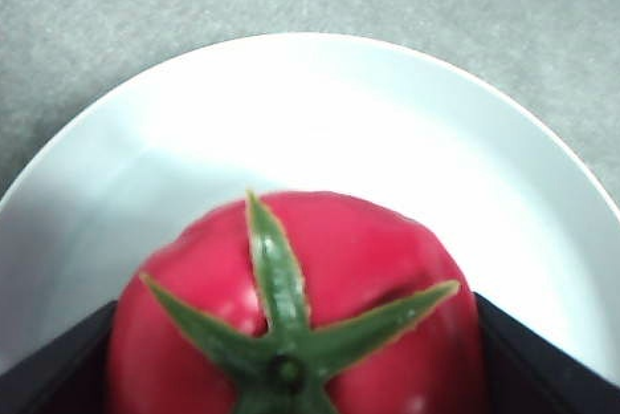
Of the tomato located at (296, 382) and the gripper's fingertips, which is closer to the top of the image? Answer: the gripper's fingertips
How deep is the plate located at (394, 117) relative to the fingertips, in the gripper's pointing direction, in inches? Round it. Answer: about 3in
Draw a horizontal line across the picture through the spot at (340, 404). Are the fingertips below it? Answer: no
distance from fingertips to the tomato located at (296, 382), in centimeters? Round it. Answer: about 2cm
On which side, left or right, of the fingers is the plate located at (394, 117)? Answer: right
